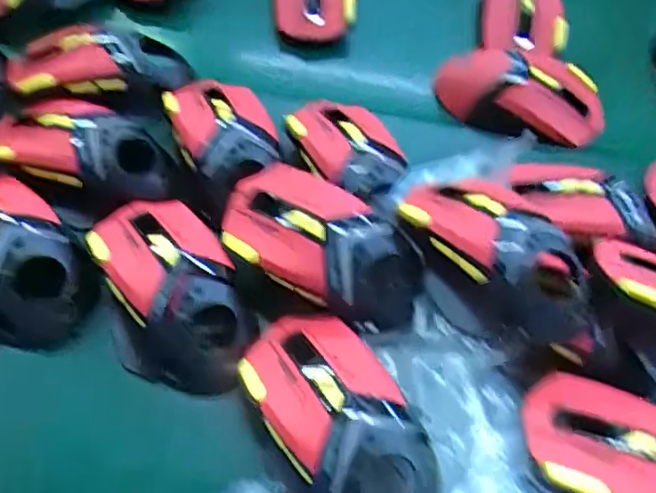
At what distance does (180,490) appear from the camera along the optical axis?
0.285 meters

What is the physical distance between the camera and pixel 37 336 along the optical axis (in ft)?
1.043

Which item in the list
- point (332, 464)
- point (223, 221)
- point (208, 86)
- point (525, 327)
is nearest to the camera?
point (332, 464)

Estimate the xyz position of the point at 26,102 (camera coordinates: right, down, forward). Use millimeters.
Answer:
(-203, -97, 396)

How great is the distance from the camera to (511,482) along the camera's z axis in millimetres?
270

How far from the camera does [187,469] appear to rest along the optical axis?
0.292 metres

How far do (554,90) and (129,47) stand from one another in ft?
1.001

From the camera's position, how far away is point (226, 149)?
0.362m

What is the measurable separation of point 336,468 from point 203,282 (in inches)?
4.53

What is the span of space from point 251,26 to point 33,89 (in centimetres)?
22.4

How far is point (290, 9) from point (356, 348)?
0.444m

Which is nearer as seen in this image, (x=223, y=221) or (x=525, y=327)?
(x=525, y=327)

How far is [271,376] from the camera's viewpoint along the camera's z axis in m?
0.291

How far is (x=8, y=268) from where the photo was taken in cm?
31.5

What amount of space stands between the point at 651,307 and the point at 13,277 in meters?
0.327

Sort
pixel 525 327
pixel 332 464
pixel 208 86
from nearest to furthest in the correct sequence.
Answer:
pixel 332 464 → pixel 525 327 → pixel 208 86

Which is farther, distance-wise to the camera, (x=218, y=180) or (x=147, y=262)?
(x=218, y=180)

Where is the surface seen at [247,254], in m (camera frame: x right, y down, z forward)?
(-0.044, 0.005, 0.321)

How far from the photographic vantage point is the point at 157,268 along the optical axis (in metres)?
0.310

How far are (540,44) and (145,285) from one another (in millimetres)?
369

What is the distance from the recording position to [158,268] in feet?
1.016

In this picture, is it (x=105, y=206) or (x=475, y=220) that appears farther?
(x=105, y=206)

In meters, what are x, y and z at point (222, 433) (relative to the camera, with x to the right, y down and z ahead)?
(-0.054, 0.096, 0.302)
